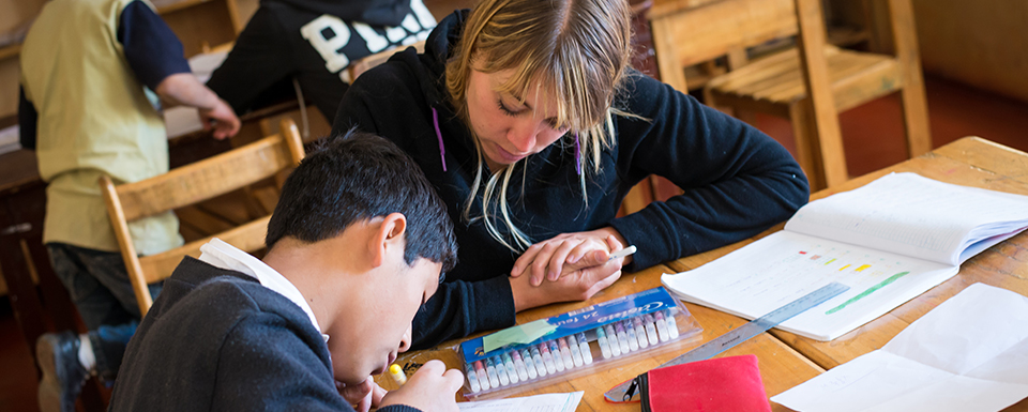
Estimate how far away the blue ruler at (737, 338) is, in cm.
86.5
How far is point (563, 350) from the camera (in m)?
0.890
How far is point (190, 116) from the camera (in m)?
2.404
